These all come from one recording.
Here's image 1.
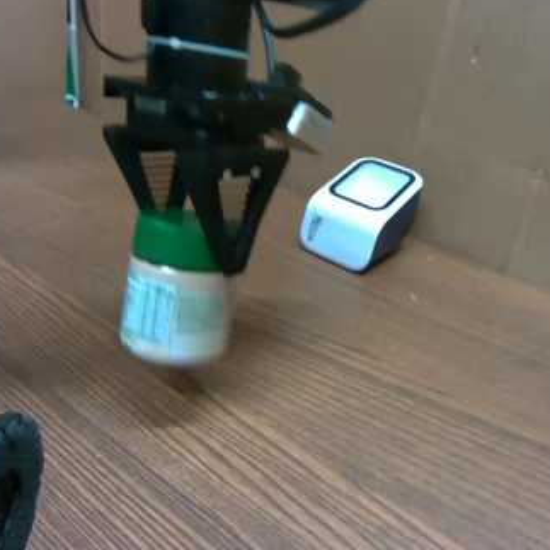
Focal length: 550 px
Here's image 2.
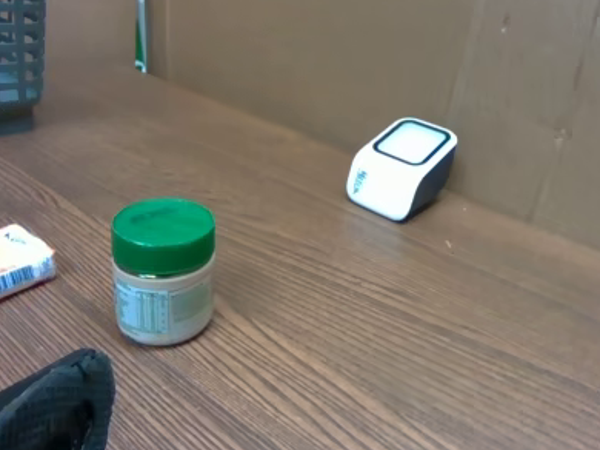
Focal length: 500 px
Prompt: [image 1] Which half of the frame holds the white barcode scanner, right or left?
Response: right

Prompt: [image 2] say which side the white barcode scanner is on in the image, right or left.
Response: right

